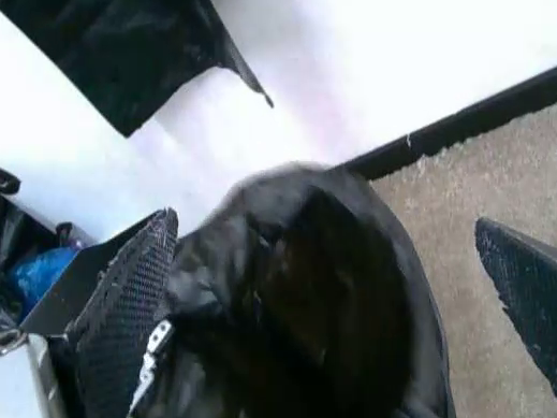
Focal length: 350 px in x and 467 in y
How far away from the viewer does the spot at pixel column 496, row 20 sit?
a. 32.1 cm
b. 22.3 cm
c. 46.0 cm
c
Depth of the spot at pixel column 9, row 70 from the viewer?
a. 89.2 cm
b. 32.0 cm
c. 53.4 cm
c
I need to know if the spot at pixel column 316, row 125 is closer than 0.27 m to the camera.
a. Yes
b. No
b
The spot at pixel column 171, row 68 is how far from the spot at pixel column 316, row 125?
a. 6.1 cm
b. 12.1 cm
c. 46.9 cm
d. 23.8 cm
d
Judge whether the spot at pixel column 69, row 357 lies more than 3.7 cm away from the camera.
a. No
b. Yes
b
